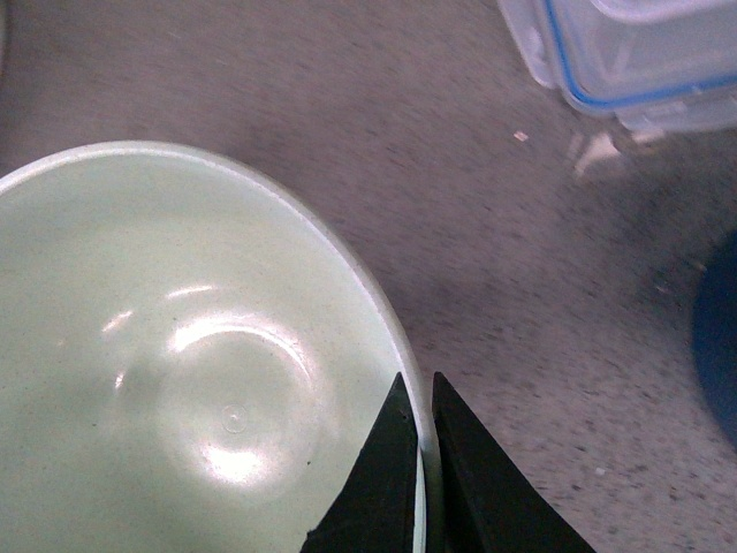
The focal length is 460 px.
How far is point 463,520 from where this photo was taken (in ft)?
0.223

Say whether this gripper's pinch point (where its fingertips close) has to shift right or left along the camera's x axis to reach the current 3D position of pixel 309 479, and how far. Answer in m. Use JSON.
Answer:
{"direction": "left", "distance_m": 0.026}

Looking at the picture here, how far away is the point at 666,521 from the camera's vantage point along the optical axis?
0.188m

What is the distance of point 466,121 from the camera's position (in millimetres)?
258

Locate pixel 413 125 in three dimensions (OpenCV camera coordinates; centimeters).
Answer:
(2.6, -9.1, 26.6)

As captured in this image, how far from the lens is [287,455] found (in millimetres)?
140

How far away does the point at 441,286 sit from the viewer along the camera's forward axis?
9.33 inches

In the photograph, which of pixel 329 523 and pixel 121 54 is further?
pixel 121 54

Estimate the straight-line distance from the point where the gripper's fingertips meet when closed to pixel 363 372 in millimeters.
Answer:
28

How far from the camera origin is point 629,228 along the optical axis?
22.1cm

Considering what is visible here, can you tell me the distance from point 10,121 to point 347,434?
381 millimetres

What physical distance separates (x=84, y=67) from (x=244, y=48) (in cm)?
13.5

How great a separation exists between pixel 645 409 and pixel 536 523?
0.172 m

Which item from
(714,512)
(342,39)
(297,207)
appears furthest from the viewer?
(342,39)

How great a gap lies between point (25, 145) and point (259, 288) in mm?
315

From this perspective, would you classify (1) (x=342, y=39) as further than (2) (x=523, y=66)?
Yes

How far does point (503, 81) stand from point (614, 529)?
0.230 meters

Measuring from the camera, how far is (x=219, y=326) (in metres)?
0.147

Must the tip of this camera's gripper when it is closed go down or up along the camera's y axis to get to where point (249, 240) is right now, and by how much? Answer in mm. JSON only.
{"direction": "up", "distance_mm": 34}

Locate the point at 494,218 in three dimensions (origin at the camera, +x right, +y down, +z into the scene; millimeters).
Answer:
(66, -33, 240)

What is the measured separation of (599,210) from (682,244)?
40mm

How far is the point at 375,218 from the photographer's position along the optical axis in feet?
0.840

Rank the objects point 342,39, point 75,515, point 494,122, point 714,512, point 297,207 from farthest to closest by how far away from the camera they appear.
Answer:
point 342,39, point 494,122, point 714,512, point 75,515, point 297,207

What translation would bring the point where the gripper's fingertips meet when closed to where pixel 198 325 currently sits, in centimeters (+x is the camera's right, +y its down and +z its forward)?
(-6.3, -0.9, 4.7)

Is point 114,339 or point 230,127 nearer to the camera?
point 114,339

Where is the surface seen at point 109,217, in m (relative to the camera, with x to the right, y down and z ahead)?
(-0.068, -0.017, 0.120)

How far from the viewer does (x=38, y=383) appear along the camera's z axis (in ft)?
0.454
